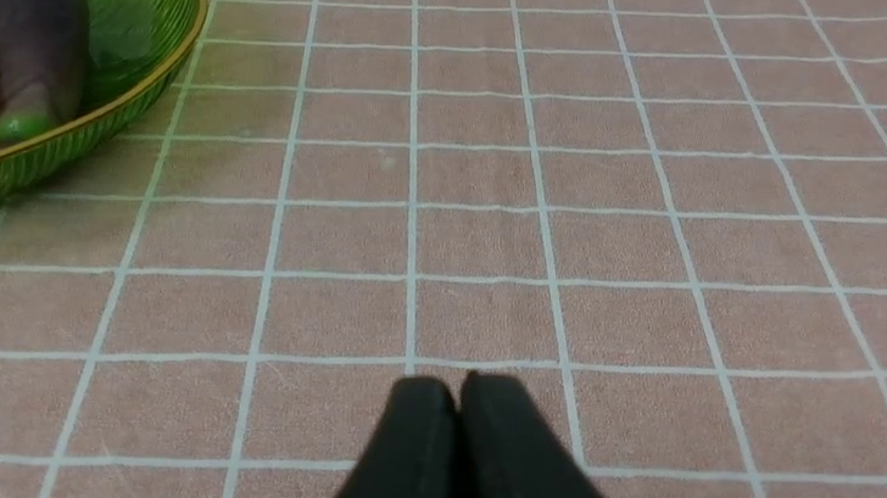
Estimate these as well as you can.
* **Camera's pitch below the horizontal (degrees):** 38
